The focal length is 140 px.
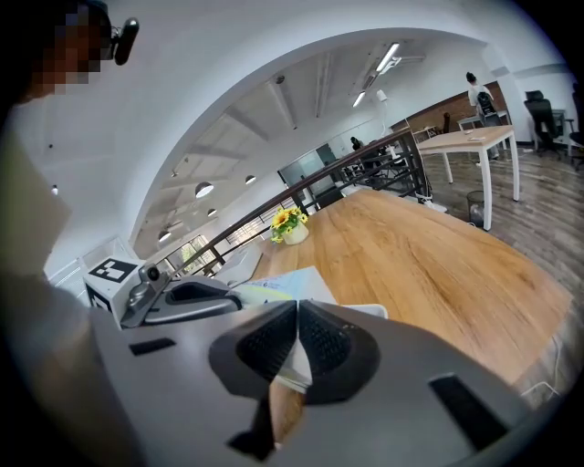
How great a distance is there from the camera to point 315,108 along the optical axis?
455.0 cm

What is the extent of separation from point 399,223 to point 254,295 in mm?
419

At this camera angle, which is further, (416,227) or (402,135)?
(402,135)

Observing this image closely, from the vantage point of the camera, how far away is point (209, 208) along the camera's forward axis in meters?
6.482

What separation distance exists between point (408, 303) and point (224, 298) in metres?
0.266

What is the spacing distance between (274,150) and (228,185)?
280.0 cm

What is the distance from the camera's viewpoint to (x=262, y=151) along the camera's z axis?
18.987 feet

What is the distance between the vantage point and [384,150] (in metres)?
2.188

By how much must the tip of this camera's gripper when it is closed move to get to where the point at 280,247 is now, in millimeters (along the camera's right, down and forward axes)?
(-84, 35, 607)

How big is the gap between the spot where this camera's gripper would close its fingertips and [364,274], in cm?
23.8

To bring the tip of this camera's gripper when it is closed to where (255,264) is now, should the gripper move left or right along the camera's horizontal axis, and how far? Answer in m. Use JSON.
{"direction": "left", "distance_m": 0.204}

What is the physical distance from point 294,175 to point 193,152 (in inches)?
181.31

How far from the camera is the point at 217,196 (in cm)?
629.8

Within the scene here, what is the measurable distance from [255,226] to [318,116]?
6.245 meters

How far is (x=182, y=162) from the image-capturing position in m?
3.144

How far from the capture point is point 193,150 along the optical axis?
3.126 metres

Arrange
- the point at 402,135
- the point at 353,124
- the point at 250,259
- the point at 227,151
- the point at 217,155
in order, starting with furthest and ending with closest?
the point at 353,124 → the point at 227,151 → the point at 217,155 → the point at 402,135 → the point at 250,259

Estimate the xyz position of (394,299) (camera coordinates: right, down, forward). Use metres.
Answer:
(0.165, 0.118, 0.192)

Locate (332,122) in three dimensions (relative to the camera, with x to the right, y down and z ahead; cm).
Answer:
(159.2, -499.6, 526.9)

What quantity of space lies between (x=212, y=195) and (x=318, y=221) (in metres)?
7.226

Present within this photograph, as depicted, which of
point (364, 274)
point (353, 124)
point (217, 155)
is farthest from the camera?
point (353, 124)

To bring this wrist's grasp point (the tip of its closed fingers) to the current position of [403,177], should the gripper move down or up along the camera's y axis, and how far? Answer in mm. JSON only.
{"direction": "up", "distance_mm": 568}

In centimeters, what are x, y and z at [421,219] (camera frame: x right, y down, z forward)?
(34.1, -3.2, 30.5)

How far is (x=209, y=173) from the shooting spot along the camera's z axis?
15.702 ft

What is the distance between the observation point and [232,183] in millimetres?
6246

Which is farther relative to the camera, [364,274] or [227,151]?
[227,151]

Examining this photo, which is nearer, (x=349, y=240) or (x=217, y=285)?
(x=217, y=285)
